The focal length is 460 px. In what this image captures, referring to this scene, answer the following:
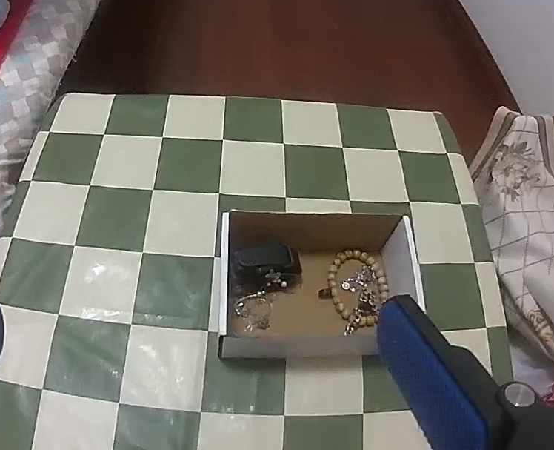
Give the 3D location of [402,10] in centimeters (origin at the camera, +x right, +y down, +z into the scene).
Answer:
(52.9, -81.4, 160.8)

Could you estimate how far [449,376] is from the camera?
0.284 ft

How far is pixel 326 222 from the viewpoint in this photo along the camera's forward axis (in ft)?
1.477

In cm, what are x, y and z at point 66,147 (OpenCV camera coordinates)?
(-26.6, -9.5, 52.5)

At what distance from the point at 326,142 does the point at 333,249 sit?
157 mm

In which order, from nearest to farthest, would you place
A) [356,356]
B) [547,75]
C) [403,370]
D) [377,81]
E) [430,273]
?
1. [403,370]
2. [356,356]
3. [430,273]
4. [547,75]
5. [377,81]

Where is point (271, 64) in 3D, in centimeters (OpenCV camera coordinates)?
(-0.8, -48.8, 133.6)

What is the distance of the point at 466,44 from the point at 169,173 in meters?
1.451

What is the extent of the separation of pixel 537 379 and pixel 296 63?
1.108 m

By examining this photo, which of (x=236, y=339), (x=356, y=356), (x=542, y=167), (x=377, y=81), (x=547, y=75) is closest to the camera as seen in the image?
(x=236, y=339)

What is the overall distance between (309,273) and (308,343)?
10.5 cm

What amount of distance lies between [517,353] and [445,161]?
50.3cm

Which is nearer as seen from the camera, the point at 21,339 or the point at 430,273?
the point at 21,339

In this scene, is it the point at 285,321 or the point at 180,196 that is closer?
the point at 285,321

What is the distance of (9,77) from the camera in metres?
0.557

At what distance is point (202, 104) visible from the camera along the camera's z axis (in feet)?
1.936

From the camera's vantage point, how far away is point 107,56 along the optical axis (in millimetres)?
1279

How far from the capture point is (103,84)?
3.987ft

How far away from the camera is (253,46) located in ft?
4.507

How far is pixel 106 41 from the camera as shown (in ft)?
4.309

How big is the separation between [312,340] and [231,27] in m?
1.295

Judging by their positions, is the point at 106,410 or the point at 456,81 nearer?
the point at 106,410

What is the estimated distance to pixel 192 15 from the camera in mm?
1430
